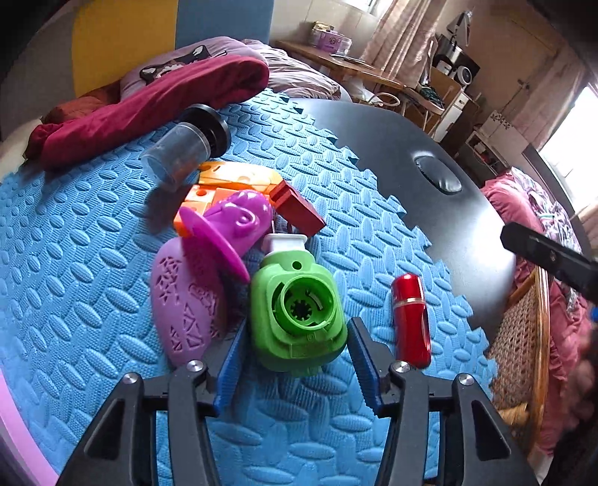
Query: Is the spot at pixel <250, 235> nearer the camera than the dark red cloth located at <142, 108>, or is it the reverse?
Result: the spot at pixel <250, 235>
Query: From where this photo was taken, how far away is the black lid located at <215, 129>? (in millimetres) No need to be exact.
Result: 154 mm
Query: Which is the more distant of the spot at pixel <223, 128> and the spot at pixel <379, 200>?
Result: the spot at pixel <379, 200>
